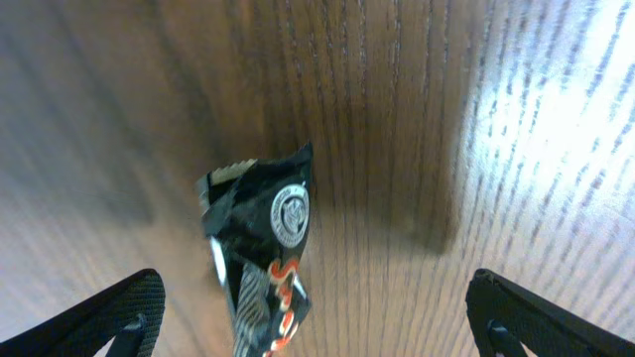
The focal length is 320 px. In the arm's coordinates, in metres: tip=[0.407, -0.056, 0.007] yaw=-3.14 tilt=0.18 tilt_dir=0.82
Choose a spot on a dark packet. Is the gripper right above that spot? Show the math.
Dark packet: at (254, 191)
Spot straight below the gripper: (321, 249)
Error right in the picture ≈ -0.014 m
Error up in the picture ≈ 0.036 m
Picture right, in the arm's axes = (cos(yaw), sin(yaw)) = (cos(-3.14), sin(-3.14)) = (-1.000, -0.002)
Picture up, in the arm's axes = (-sin(yaw), cos(yaw)) = (0.002, -1.000)
Move = error right × picture right + error up × picture up = -0.014 × (-1.000, -0.002) + 0.036 × (0.002, -1.000) = (0.014, -0.036) m
Goal = tip + move = (0.407, -0.056) + (0.014, -0.036) = (0.421, -0.092) m
Distance to move = √(0.014² + (-0.036)²) = 0.039 m
Lined up (within 0.02 m)? 0.039 ≥ 0.02, so no
